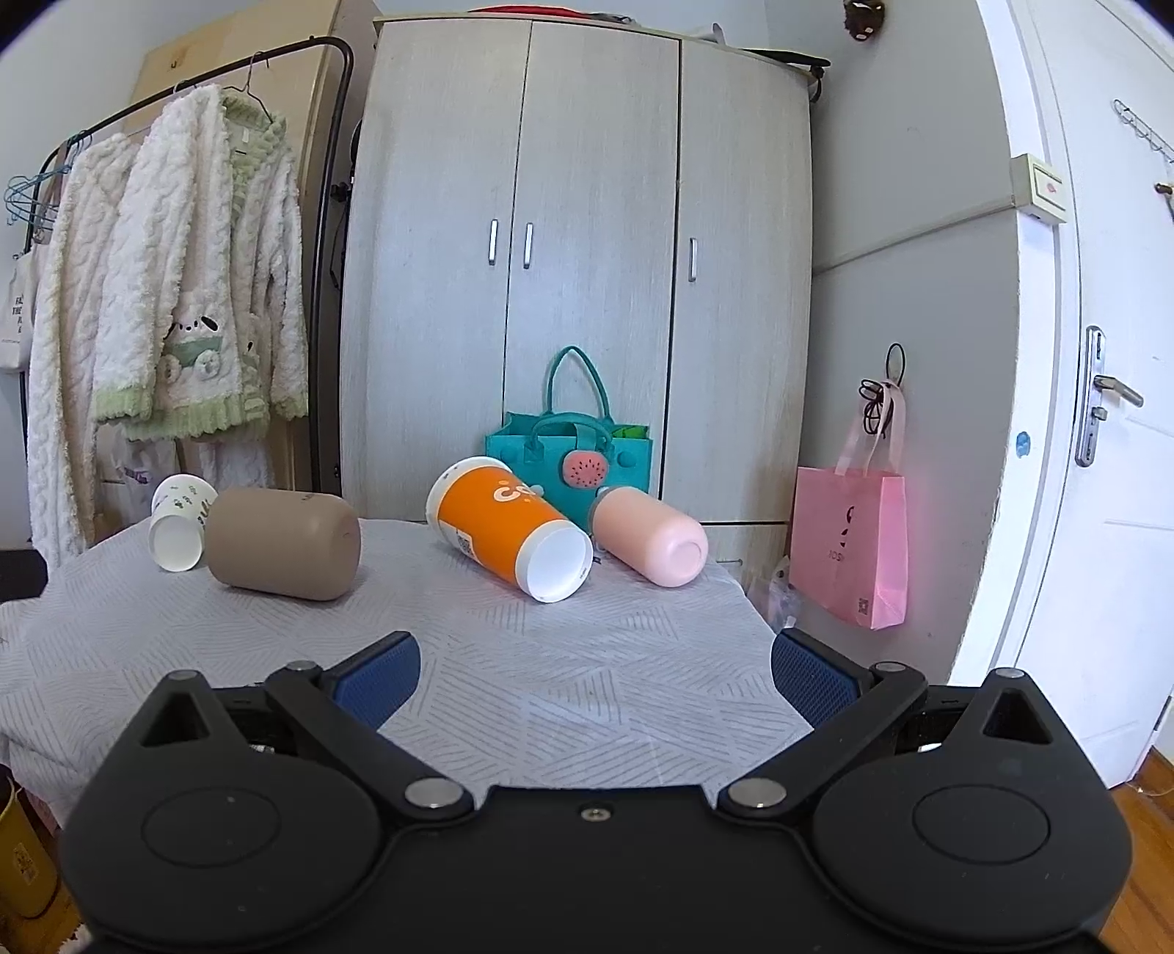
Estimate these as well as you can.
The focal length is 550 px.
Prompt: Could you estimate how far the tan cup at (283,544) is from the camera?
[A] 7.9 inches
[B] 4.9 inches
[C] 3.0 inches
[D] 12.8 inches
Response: D

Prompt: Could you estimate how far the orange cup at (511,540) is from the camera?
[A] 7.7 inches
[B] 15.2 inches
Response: B

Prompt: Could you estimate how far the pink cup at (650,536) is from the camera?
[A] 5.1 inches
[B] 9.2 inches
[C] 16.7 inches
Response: C

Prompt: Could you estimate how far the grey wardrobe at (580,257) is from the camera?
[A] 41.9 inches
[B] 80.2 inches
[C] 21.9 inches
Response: A

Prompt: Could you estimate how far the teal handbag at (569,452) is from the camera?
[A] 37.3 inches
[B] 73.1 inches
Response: A

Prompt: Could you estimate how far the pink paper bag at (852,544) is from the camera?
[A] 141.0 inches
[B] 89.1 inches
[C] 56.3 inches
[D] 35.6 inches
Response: D

